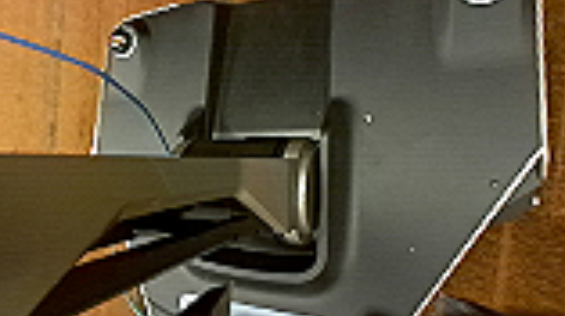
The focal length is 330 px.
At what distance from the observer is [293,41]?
1.536 feet

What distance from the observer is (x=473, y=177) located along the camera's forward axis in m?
0.349

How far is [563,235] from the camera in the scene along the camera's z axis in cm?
54.4

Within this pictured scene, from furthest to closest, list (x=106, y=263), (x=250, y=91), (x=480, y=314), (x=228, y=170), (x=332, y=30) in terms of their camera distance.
(x=250, y=91) > (x=332, y=30) > (x=228, y=170) > (x=106, y=263) > (x=480, y=314)

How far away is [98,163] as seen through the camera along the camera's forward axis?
0.144 meters

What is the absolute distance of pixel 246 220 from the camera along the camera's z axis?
27.2 cm

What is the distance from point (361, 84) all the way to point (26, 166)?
13.80 inches

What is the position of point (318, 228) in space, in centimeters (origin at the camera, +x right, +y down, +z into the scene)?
(4.2, 8.1, 37.6)

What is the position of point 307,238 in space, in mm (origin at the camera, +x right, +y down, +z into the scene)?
(29, 93, 372)

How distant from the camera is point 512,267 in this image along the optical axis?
0.570m

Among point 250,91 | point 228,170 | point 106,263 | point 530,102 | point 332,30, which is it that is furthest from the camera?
point 250,91

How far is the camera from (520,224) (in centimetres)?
56.8

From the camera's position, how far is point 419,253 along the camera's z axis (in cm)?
35.4

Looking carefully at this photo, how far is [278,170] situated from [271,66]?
223 mm

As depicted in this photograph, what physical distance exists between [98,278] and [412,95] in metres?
0.352

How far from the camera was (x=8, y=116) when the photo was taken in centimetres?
114.0

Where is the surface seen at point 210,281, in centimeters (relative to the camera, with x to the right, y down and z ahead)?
(-9.8, 17.0, 44.1)

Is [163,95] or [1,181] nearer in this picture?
[1,181]

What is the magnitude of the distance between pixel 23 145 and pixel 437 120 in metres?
1.274

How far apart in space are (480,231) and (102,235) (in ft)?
1.143

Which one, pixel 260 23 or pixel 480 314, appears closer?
pixel 480 314

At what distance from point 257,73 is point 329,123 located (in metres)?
0.159

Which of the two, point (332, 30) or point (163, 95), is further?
point (163, 95)
